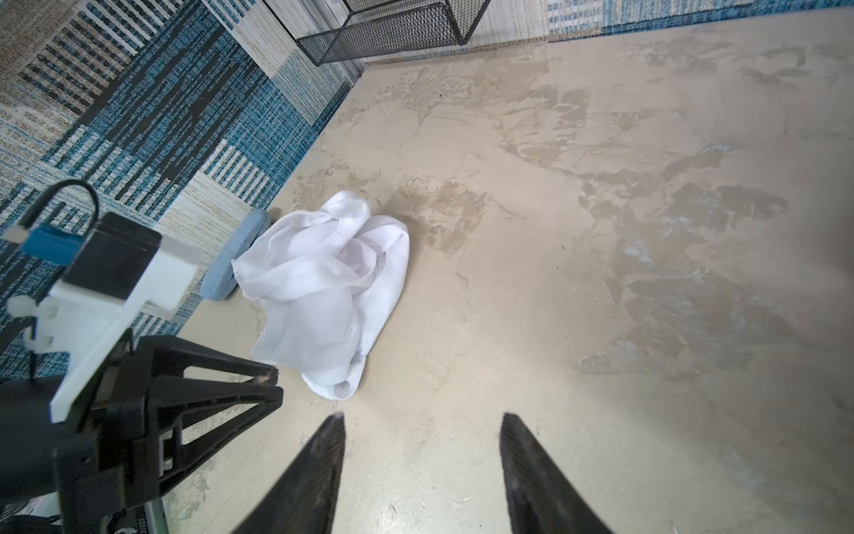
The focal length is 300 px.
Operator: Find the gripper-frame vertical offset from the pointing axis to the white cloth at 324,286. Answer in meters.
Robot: down by 0.056 m
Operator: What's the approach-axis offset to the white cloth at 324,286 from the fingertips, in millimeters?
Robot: around 179 mm
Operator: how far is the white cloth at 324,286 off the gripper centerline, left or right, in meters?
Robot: left by 0.088 m
